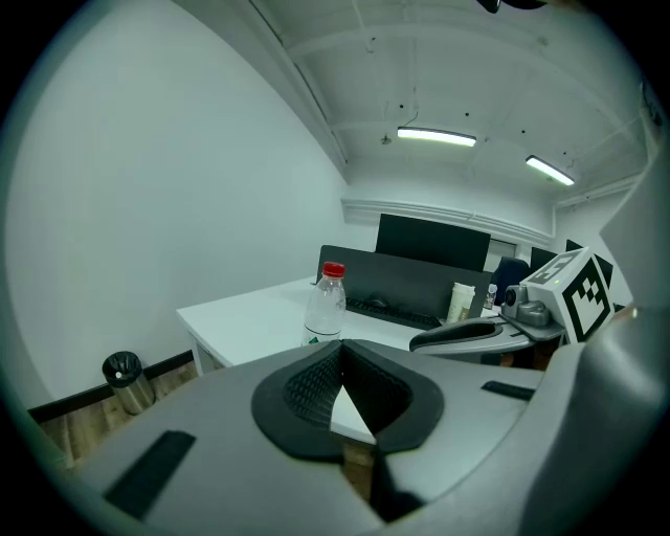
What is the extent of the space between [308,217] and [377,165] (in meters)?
2.438

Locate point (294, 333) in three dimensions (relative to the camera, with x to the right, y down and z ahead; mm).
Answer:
(-120, 192, 421)

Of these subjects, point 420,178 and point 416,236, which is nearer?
point 416,236

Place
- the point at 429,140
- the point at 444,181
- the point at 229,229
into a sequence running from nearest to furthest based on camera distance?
the point at 229,229
the point at 429,140
the point at 444,181

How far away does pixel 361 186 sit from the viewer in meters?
3.464

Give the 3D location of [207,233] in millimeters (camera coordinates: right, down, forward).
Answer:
(-932, -231, 944)

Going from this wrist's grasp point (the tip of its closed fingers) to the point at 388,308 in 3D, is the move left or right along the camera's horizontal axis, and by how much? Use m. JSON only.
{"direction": "right", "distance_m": 0.223}

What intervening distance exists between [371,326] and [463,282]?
17.92 inches

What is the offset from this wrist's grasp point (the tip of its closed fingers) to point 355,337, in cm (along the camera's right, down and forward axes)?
(4.8, 16.5, 34.5)

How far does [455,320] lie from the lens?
0.507 m

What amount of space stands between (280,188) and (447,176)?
349.9 cm

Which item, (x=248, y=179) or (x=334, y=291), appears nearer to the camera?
(x=334, y=291)

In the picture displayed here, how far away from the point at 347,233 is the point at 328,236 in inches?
35.32

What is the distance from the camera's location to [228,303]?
0.502 meters

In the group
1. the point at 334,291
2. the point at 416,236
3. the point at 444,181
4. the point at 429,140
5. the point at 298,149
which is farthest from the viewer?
the point at 444,181

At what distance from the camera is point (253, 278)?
1.450 metres

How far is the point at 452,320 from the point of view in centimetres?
51.7

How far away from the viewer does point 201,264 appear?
934mm

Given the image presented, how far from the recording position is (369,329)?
515mm

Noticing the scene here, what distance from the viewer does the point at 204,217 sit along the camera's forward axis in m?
0.891

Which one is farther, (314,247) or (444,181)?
(444,181)

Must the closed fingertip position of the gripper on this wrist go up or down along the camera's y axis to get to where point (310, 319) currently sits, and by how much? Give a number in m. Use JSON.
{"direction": "down", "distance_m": 0.028}

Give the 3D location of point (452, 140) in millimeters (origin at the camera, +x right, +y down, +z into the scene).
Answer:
(1689, -1833, 1635)

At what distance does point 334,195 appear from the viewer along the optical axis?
2.920 meters

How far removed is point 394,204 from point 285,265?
2.577 metres

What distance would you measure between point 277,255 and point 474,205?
12.927ft

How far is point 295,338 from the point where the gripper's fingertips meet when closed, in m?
0.343
